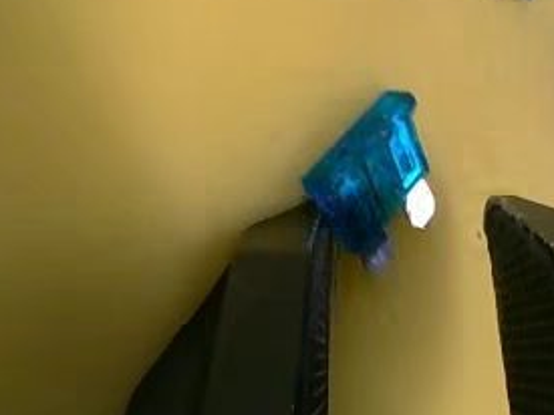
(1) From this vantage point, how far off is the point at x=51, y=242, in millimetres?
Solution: 74 mm
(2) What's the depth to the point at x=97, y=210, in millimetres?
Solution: 77 mm
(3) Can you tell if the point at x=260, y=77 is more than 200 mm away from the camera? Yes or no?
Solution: No
